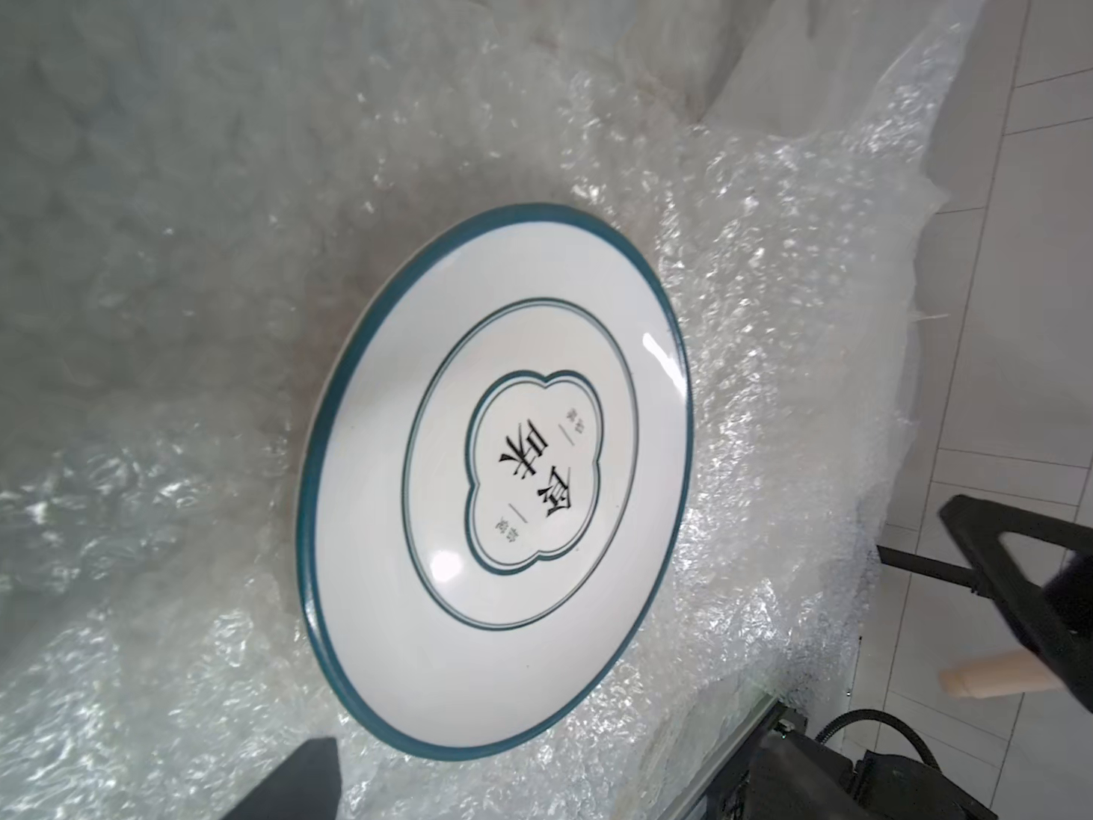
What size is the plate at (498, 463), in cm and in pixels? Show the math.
Physical span ~ 17.9 cm
Edge pixels: (418, 755), (568, 208)
Span in the image = sqrt((568 - 418)**2 + (755 - 208)**2) = 567 px
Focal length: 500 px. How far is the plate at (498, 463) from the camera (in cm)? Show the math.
Distance from the camera = focal length * physical span / span in the image = 500 * 17.9 / 567 = 15.8 cm
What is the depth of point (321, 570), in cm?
13.6
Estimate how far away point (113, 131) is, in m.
0.09
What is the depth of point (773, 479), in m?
0.33
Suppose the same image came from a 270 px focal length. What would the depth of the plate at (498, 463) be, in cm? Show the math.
Distance from the camera = focal length * physical span / span in the image = 270 * 17.9 / 567 = 8.5 cm
